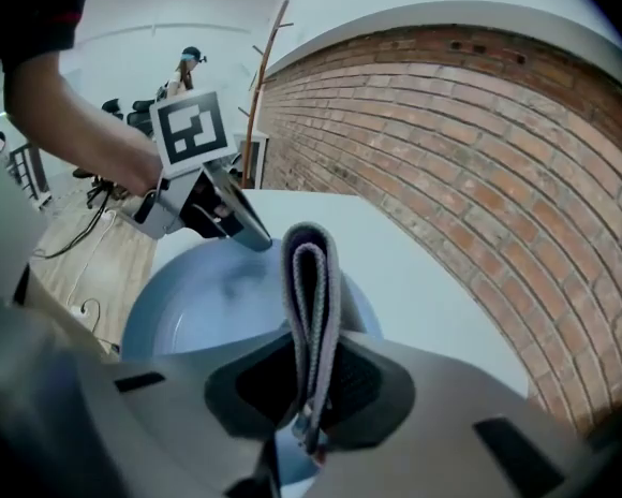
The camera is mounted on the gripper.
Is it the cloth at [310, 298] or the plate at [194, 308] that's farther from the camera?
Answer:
the plate
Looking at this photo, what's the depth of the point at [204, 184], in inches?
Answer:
5.4 in
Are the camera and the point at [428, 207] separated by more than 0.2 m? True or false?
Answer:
true
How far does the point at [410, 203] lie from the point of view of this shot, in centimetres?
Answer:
45.0 cm
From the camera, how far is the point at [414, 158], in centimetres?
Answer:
40.9 cm
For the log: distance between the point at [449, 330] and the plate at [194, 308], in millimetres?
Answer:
408 mm
